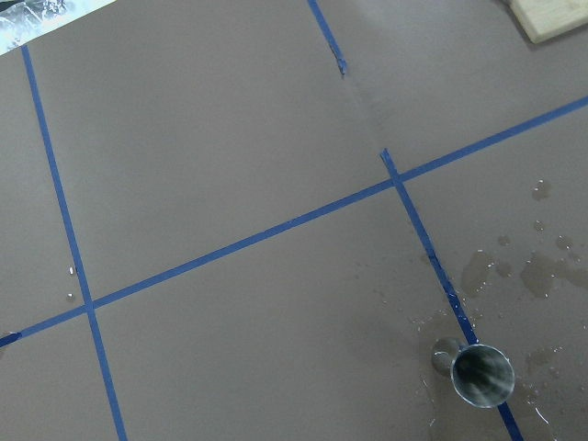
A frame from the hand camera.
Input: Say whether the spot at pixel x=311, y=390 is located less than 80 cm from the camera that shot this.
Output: yes
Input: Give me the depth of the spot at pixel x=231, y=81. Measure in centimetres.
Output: 55.0
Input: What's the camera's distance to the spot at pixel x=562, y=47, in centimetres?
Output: 49.5
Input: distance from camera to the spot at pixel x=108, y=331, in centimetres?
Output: 51.3
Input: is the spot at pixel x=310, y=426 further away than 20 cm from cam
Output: yes
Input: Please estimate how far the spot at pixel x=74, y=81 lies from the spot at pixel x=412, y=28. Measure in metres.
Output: 0.452
